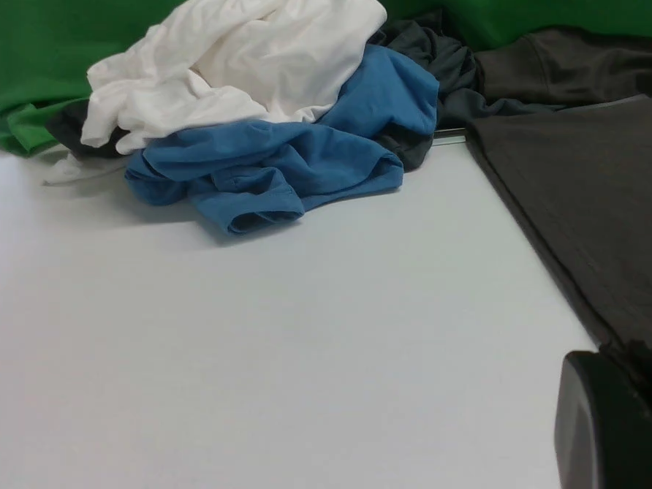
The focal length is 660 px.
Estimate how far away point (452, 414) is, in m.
0.305
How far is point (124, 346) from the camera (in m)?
0.362
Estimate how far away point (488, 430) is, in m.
0.296
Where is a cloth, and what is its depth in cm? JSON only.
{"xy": [258, 169], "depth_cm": 46.0}
